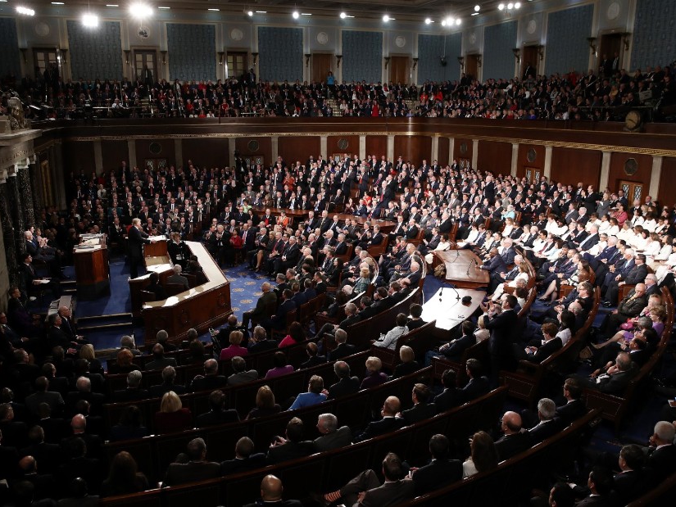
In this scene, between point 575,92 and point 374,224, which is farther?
point 575,92

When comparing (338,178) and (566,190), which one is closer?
(566,190)

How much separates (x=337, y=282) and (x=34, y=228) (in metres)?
7.58

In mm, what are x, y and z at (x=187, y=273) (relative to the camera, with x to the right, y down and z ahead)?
(-3262, 443, 12038)

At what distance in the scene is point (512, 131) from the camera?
2035 cm

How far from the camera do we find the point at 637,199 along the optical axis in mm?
16660

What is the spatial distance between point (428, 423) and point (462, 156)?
20.0 m

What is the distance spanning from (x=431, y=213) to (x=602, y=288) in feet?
19.1

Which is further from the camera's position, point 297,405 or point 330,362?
point 330,362

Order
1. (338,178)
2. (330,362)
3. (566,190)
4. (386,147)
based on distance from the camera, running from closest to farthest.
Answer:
(330,362)
(566,190)
(338,178)
(386,147)

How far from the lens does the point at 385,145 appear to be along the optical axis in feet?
85.7

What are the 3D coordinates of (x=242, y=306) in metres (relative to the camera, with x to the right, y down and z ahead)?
(-2.12, 1.19, 12.44)

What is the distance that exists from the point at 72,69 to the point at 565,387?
2629 cm

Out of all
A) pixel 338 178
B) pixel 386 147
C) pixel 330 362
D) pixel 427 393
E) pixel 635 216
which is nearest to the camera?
pixel 427 393

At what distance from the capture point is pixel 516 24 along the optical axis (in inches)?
1007

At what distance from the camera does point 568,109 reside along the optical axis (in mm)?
18237

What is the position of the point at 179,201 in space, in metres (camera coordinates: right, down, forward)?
(-5.43, -1.76, 19.01)

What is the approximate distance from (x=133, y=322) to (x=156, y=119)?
13.6m

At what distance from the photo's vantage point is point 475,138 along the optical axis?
22.6 metres

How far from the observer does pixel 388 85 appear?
2836cm

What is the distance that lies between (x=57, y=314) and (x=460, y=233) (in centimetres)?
1093

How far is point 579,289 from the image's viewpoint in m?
8.79

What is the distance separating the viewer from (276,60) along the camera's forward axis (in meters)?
28.3
